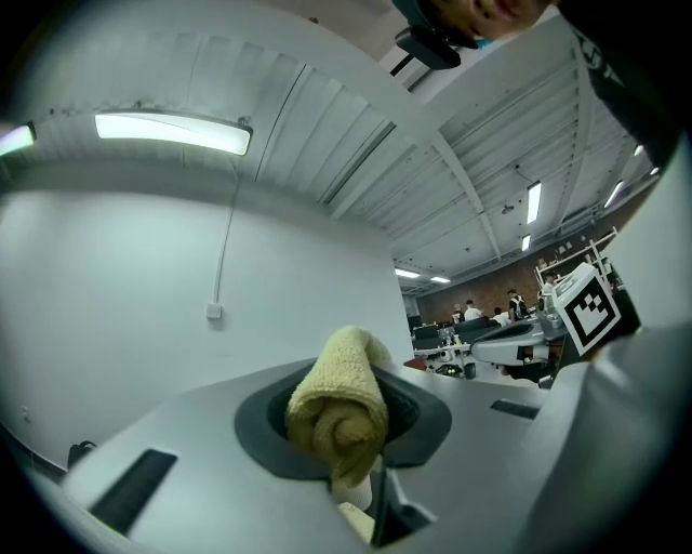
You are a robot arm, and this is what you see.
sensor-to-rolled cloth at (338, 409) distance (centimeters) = 6.2
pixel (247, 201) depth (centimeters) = 117.6
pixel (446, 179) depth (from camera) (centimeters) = 154.1
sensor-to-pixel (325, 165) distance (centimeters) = 130.9
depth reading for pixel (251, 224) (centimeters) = 114.1
